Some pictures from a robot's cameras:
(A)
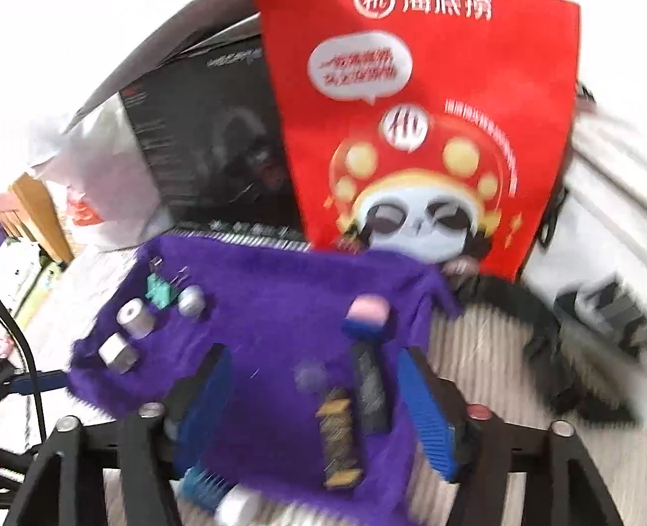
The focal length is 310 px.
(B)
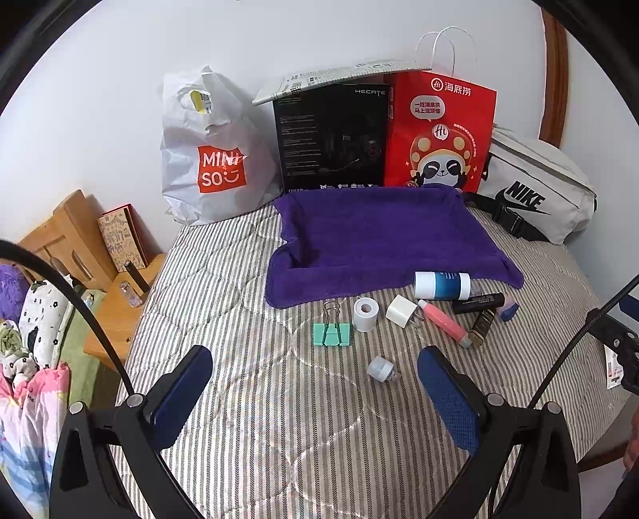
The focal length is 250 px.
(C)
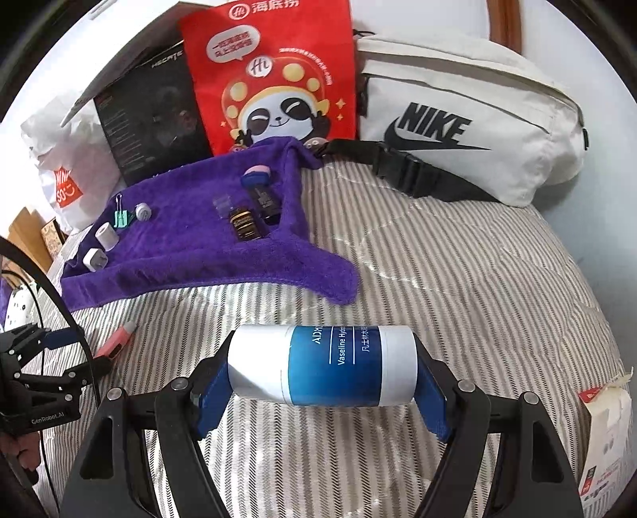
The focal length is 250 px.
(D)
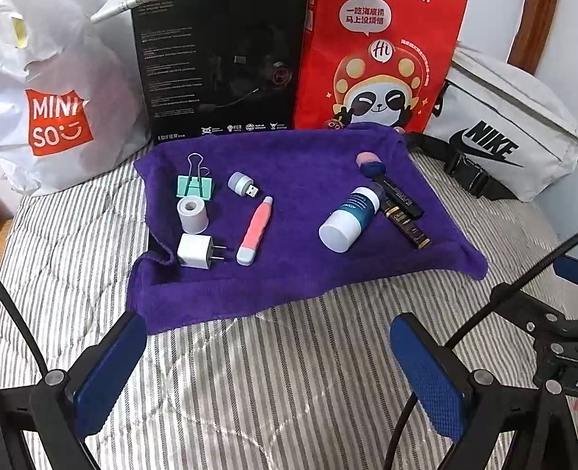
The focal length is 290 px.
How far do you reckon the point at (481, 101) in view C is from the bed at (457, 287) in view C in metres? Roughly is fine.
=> 0.22 metres.
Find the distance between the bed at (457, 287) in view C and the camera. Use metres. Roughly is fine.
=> 0.18 metres.
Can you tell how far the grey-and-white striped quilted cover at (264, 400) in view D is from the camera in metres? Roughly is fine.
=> 0.22 metres.
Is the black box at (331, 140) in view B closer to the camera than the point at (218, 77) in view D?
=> No.
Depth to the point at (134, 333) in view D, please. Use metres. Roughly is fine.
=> 0.09 metres.
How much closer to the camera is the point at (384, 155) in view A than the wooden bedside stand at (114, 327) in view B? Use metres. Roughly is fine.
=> 0.28 metres.
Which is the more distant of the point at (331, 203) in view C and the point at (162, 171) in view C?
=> The point at (162, 171) in view C.
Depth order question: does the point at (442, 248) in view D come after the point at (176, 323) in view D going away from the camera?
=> Yes.
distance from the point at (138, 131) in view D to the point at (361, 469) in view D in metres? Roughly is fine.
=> 0.48 metres.
